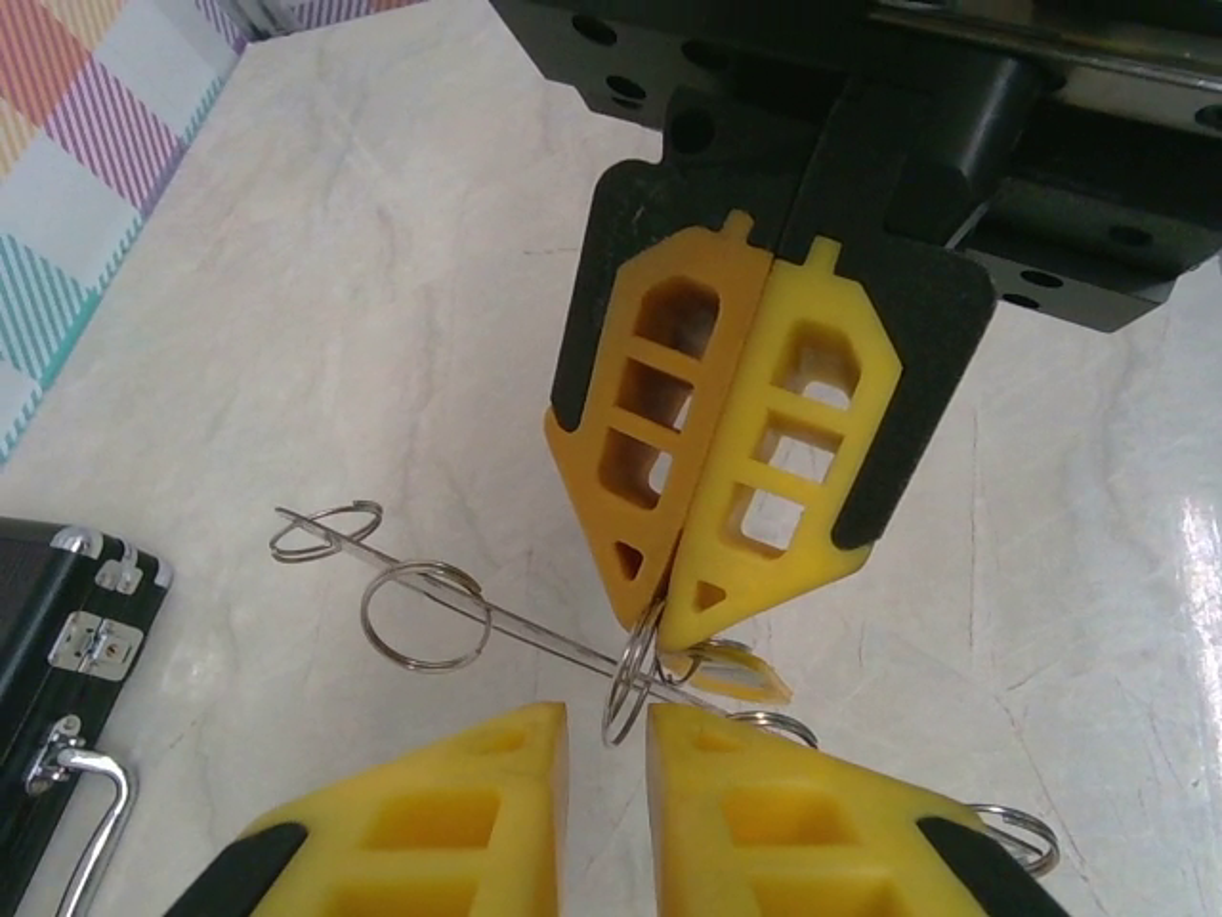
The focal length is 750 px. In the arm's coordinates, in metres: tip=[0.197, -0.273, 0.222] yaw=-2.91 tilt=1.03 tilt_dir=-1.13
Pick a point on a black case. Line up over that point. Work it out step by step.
Black case: at (83, 593)
Going straight down, the gripper lands at: (802, 846)
Offset right in the picture ≈ -0.321 m
Offset up in the picture ≈ 0.116 m
Picture right, in the arm's axes = (cos(yaw), sin(yaw)) = (cos(-2.91), sin(-2.91)) = (-0.973, -0.230)
Picture up, in the arm's axes = (-sin(yaw), cos(yaw)) = (0.230, -0.973)
Move = offset right * picture right + offset up * picture up = -0.321 * (-0.973, -0.230) + 0.116 * (0.230, -0.973) = (0.339, -0.039) m
New position = tip + move = (0.197, -0.273) + (0.339, -0.039) = (0.536, -0.312) m
Length of the move = sqrt(0.339^2 + (-0.039)^2) = 0.341 m
Lined up already (within 0.02 m)? 0.341 >= 0.02, so no
